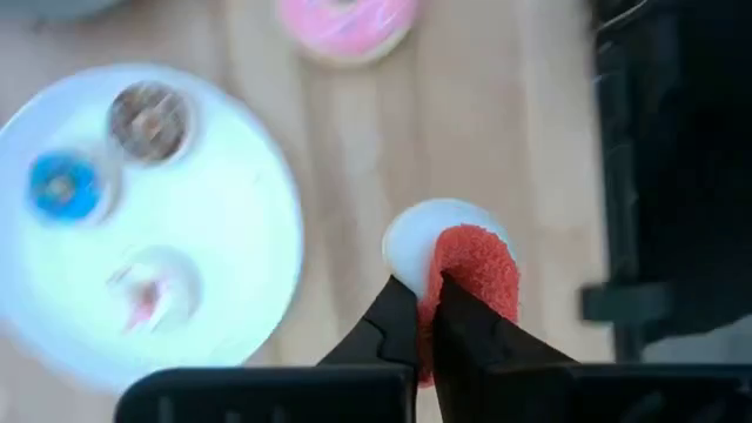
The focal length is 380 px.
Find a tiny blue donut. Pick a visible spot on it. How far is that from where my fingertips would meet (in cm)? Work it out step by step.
Where the fingertips would meet: pixel (414, 281), depth ~ 11.0 cm
Tiny blue donut: pixel (66, 183), depth ~ 23.1 cm
Forward = object depth - fingertip depth = 23.1 - 11.0 = 12.1 cm
Right of the fingertips ~ -20.2 cm
Down from the fingertips ~ -3.8 cm
Total distance = sqrt(forward**2 + right**2 + down**2) = sqrt(12.1**2 + (-20.2)**2 + (-3.8)**2) = 23.9 cm
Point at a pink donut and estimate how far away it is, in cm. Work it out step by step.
Location: (350, 29)
Opposite edges: (289, 31), (407, 31)
Size in pixels = 407 - 289 = 118 px
Physical size ~ 6.9 cm
Distance from the camera = focal length * physical size / size in pixels = 380 * 6.9 / 118 = 22.2 cm
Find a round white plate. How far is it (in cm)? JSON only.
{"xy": [209, 205], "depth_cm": 24.6}
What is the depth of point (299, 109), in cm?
24.9
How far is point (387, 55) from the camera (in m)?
0.25
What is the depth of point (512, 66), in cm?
25.0
